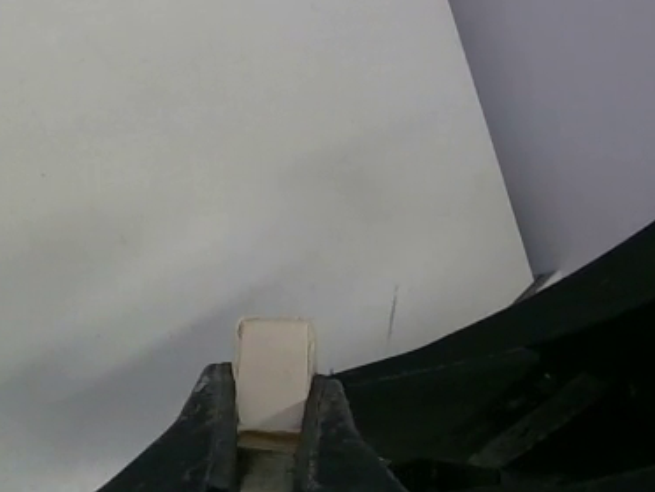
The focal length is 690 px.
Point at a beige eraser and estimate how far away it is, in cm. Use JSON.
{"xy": [274, 366], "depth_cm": 13.4}
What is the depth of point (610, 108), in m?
0.627
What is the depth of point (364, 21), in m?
0.535
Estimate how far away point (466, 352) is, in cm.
15.9
